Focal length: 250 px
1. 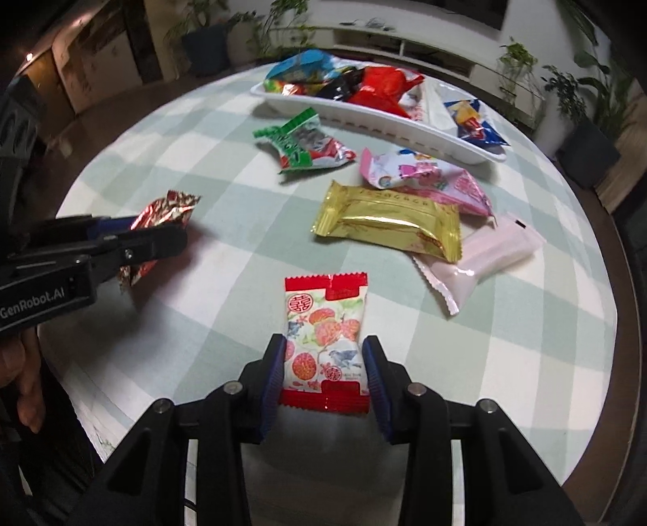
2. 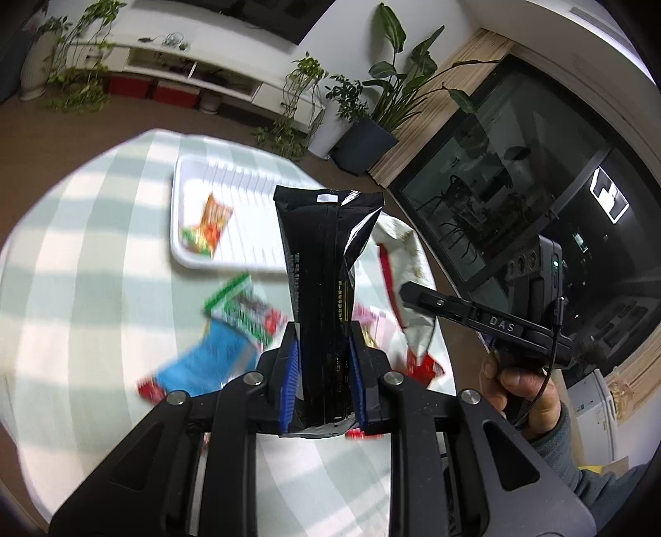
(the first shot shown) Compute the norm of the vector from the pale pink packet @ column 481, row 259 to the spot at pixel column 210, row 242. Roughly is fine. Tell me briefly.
17 cm or so.
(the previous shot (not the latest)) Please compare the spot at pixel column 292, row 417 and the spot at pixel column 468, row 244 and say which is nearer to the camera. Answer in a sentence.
The spot at pixel column 292, row 417 is the nearer one.
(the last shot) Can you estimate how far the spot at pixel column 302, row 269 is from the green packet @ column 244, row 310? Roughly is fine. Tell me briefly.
Just about 16 cm.
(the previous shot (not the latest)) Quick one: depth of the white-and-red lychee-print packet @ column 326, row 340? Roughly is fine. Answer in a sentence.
It's 11 cm away.
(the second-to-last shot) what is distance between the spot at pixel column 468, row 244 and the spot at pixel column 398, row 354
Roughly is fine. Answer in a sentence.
It's about 8 cm.
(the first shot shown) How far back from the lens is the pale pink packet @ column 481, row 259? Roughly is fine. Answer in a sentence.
I'd estimate 13 cm.
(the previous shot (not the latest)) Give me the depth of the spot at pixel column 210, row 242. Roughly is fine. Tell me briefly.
15 cm from the camera.
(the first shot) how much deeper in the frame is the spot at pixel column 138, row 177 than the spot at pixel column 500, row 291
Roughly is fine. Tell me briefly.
Close to 4 cm.
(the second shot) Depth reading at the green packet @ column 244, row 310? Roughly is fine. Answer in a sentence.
Its depth is about 25 cm.
